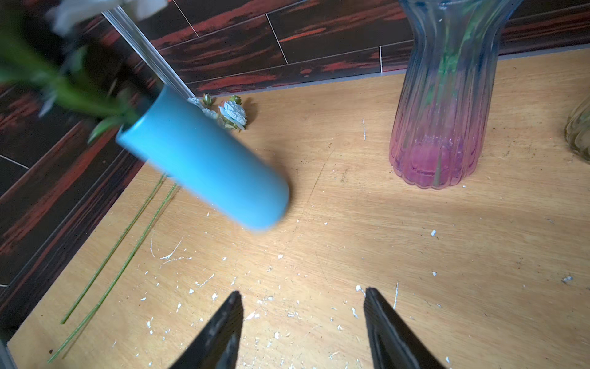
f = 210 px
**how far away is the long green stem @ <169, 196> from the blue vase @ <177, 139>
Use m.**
About 0.334 m, straight-line.

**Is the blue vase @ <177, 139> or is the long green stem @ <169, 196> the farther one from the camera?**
The long green stem is further.

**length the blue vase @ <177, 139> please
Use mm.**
About 205 mm, I think.

